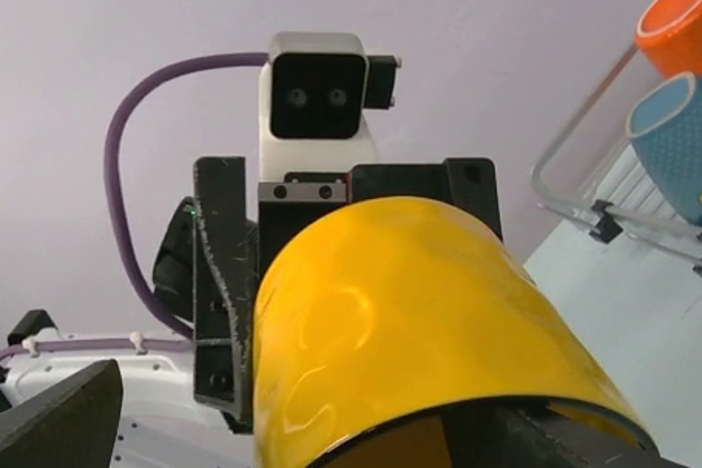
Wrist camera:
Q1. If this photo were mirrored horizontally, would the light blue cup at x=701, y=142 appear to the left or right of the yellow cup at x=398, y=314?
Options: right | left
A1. left

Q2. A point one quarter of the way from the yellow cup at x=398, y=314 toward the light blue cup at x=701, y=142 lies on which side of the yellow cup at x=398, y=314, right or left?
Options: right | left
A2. right

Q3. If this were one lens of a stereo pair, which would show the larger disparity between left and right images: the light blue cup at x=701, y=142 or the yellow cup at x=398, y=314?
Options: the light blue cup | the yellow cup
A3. the yellow cup

